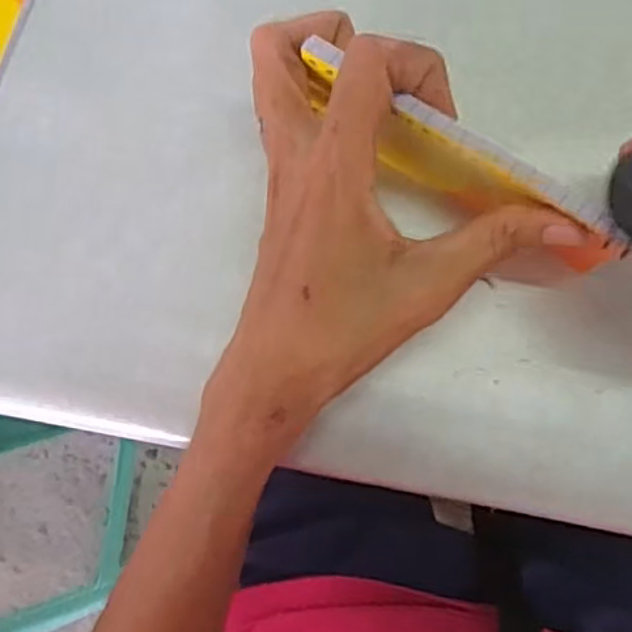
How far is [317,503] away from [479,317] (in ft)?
0.780

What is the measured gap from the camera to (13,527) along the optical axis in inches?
44.88

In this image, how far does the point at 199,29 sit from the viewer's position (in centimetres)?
33.8

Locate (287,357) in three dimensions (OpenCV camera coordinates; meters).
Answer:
(-0.010, 0.015, 0.269)

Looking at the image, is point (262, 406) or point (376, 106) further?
point (262, 406)

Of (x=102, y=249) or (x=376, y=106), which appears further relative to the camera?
(x=102, y=249)

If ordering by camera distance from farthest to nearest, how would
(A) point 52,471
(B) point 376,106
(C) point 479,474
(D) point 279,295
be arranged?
(A) point 52,471 → (C) point 479,474 → (D) point 279,295 → (B) point 376,106

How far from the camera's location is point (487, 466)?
0.312 meters

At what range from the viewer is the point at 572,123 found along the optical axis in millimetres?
322

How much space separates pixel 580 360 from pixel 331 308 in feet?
0.381

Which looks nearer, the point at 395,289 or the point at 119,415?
the point at 395,289

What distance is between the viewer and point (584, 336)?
0.313 meters

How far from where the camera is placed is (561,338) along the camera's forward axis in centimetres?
31.4

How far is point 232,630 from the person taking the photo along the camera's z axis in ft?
1.454

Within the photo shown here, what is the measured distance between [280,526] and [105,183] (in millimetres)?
264

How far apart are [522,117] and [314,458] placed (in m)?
0.172

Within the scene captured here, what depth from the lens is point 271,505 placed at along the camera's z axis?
497 millimetres

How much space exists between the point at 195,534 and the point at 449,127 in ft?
0.569

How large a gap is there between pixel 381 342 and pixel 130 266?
0.127m

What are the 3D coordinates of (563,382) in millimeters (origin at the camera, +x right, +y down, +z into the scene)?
(102, 27, 312)

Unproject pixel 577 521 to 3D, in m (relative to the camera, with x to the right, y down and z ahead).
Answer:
(0.107, 0.083, 0.309)

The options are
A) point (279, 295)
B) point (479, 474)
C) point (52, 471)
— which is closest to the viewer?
point (279, 295)

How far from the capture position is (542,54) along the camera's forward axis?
1.101 ft
